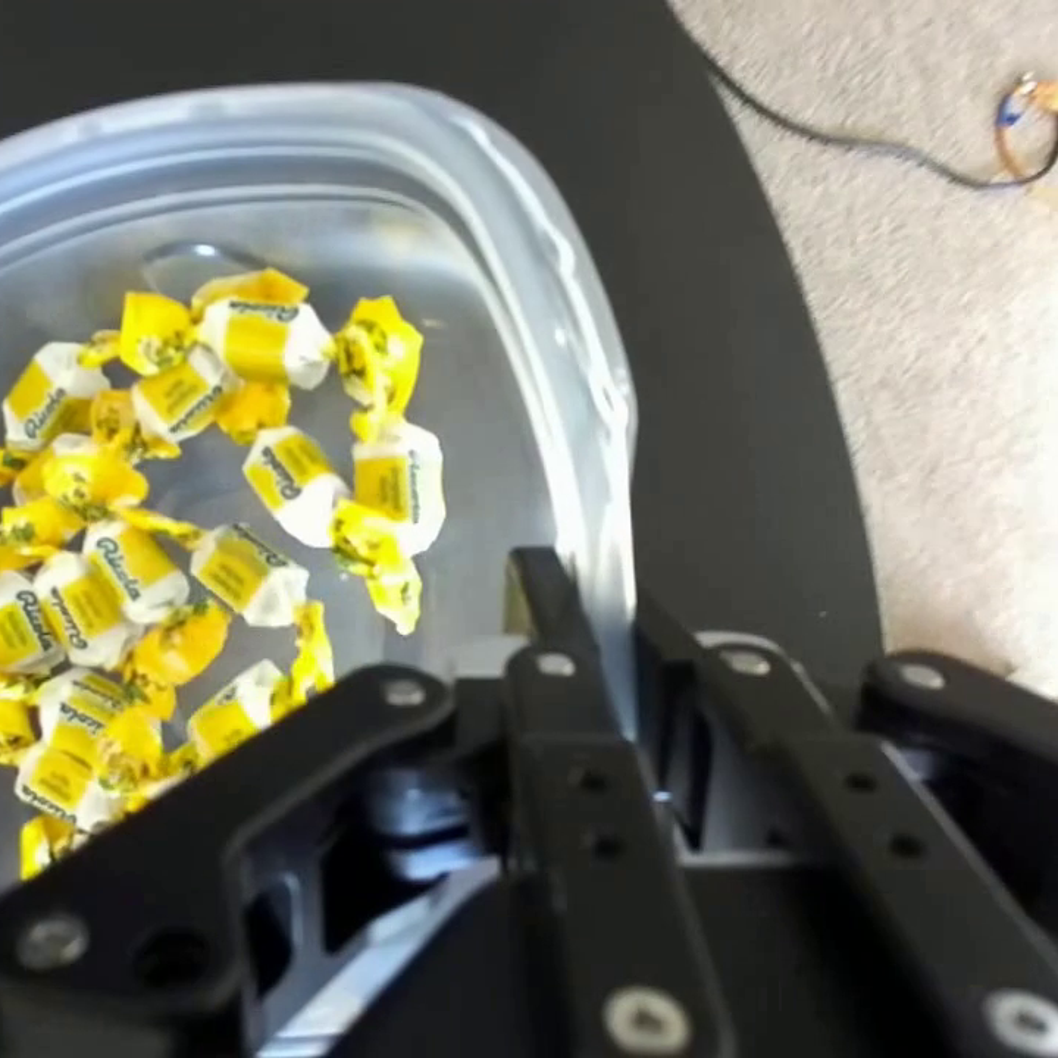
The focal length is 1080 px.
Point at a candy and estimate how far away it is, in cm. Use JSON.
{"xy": [291, 475], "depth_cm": 21.1}
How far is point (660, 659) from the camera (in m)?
0.14
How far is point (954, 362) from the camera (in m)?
1.15
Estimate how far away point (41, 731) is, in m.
0.22
